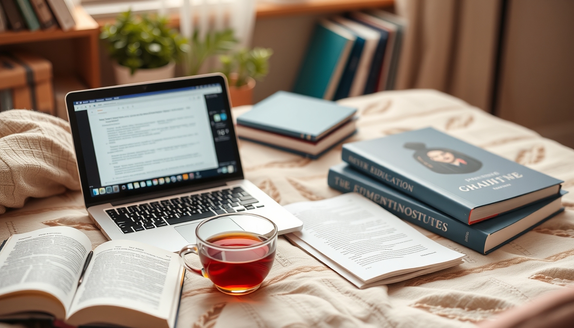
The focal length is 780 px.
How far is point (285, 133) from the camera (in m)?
1.500
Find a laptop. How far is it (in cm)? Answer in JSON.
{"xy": [163, 159], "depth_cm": 128.3}
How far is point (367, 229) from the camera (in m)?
1.203
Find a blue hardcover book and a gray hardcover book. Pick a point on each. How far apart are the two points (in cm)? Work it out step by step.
Blue hardcover book: pixel (441, 220), depth ≈ 120.2 cm
Gray hardcover book: pixel (450, 174), depth ≈ 126.6 cm
Gap in the image plane ≈ 7.5 cm
Depth gap = 126.6 - 120.2 = 6.4 cm
Straight-line distance = sqrt(gap in the image plane^2 + depth gap^2) = sqrt(7.5^2 + 6.4^2) = 9.9 cm
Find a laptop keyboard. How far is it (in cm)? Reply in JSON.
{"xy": [181, 209], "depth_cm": 122.4}
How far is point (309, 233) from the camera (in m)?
1.194
